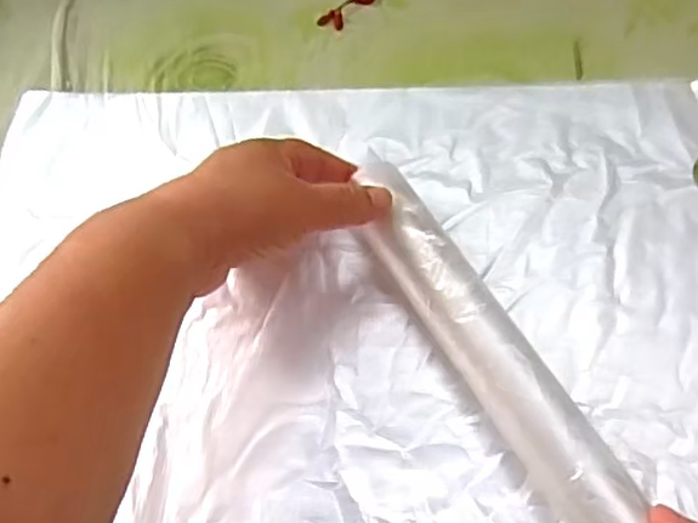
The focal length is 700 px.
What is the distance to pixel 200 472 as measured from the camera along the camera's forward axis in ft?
1.270

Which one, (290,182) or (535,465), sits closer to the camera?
(535,465)

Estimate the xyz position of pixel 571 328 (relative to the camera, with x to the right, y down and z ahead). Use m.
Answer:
(0.131, 0.040, 0.392)

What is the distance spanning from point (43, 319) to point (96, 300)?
0.020m

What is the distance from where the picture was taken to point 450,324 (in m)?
0.368

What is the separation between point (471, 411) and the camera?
0.377 m

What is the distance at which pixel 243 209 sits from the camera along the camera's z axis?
0.344 meters

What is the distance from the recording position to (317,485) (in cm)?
37.2

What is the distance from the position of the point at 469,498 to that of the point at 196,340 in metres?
0.186

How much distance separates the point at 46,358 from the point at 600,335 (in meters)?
0.282

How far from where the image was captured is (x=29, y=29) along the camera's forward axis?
1.899 ft

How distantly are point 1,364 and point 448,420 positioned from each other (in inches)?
8.63

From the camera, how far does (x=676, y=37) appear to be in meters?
0.483

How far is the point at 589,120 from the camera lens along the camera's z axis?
1.507 ft

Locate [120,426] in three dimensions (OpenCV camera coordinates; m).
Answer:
(-0.092, 0.070, 0.295)

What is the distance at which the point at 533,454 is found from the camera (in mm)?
331

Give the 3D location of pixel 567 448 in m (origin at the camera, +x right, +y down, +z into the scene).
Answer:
(0.106, 0.091, 0.318)

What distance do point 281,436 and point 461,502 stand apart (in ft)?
0.353

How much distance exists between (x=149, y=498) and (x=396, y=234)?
19.9 cm
